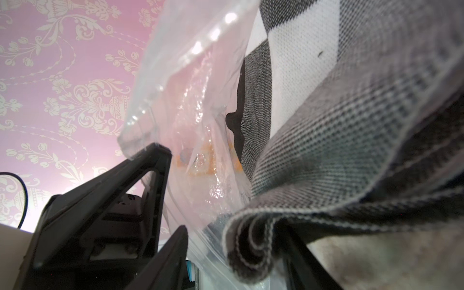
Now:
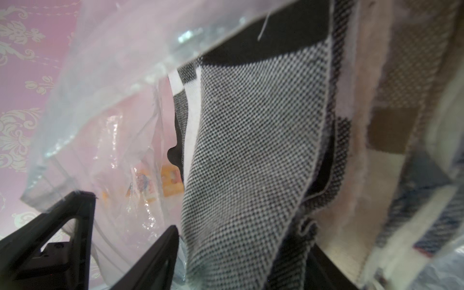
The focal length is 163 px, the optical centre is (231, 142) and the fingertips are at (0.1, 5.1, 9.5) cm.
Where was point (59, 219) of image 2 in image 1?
[141, 169]
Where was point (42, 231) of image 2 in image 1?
[127, 177]
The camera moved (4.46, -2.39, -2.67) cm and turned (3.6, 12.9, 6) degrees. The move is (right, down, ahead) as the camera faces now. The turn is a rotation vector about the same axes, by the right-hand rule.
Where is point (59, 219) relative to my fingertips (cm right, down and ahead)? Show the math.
Match in image 1: (141, 169)
Lens distortion: small
With the camera's turn undone = (141, 169) rotated by (-3.6, -12.9, -6) degrees = (88, 199)
Disparity in x = 88 − 59 = 29 px
Pixels from centre = 88 − 231 = -143 px
Depth = (focal length × move right − pixels from centre × move ahead) / disparity = (163 × 4.46 − (-143) × (-2.67)) / 29 = (726.98 − 381.81) / 29 = 345.17 / 29 = 11.9 cm
Right of the camera ≈ -12.6 cm
Down from the camera ≈ 5.3 cm
Offset = (right, down, depth) − fingertips = (-12.6, 5.3, 11.9) − (0.1, 5.1, 9.5) = (-12.7, 0.2, 2.4) cm
Would the fingertips close on that exact spot? no
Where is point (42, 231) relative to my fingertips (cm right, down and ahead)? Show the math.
Match in image 1: (127, 177)
Lens distortion: small
With the camera's turn undone = (127, 177) rotated by (-3.6, -12.9, -6) degrees = (69, 211)
Disparity in x = 69 − 42 = 27 px
Pixels from centre = 69 − 231 = -162 px
Depth = (focal length × move right − pixels from centre × move ahead) / disparity = (163 × 4.46 − (-162) × (-2.67)) / 27 = (726.98 − 432.54) / 27 = 294.44 / 27 = 10.9 cm
Right of the camera ≈ -12.7 cm
Down from the camera ≈ 5.6 cm
Offset = (right, down, depth) − fingertips = (-12.7, 5.6, 10.9) − (0.1, 5.1, 9.5) = (-12.8, 0.5, 1.4) cm
Would the fingertips close on that exact spot? no
